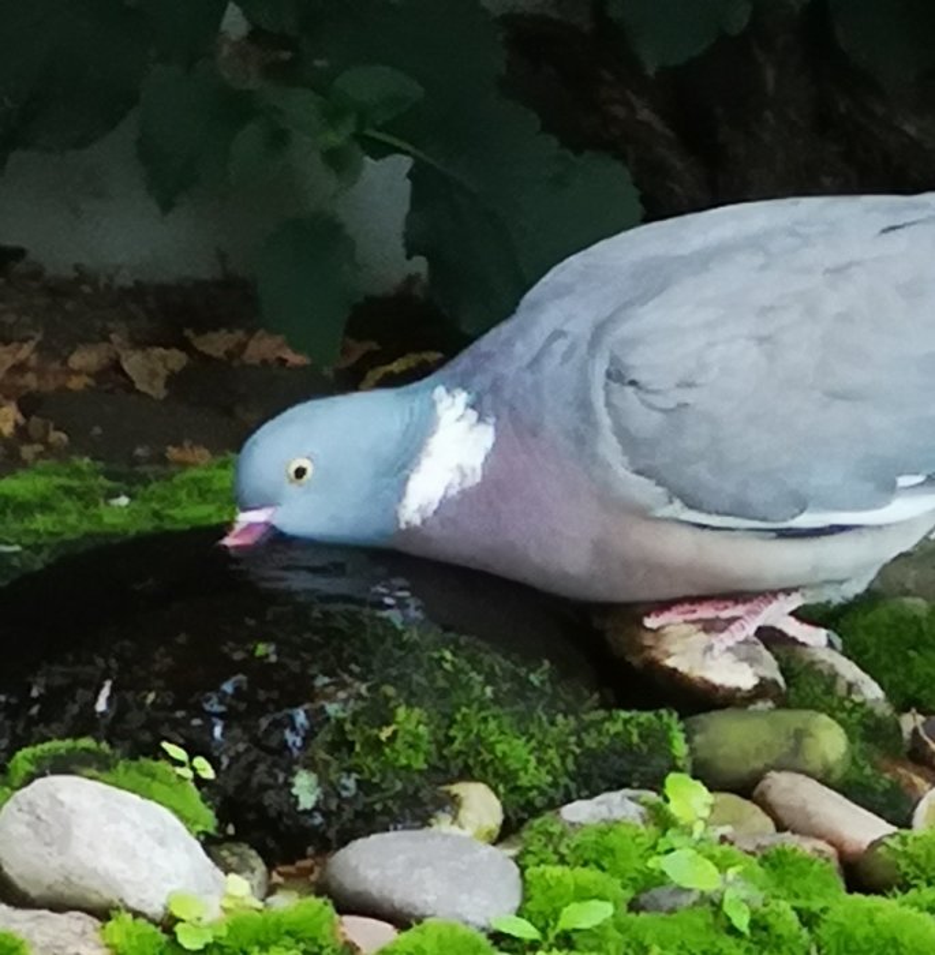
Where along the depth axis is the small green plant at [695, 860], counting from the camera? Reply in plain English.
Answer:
Somewhere near 103.2 centimetres.
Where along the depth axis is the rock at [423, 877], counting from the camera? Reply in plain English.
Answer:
Somewhere near 101.3 centimetres.
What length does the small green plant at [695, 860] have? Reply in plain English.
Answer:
Best guess, 6.4 centimetres.
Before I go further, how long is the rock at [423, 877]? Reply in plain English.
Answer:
It comes to about 7.1 centimetres.
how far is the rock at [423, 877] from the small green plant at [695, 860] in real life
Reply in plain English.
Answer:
It comes to 10.2 centimetres.
